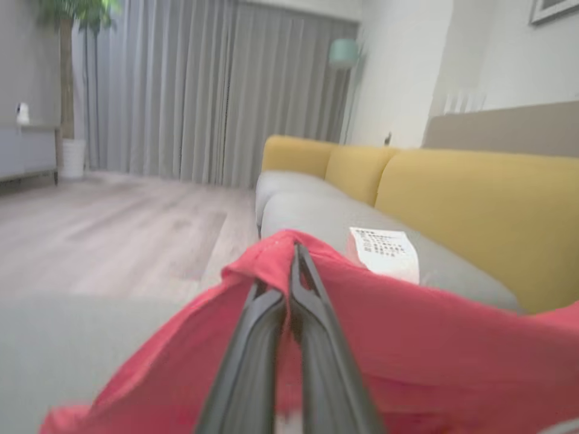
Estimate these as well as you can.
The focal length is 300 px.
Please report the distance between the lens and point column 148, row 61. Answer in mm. 3226
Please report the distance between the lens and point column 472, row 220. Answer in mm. 937
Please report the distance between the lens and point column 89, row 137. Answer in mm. 3311
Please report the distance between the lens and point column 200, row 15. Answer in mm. 3194
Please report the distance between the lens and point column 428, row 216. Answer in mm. 1173
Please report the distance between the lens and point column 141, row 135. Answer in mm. 3395
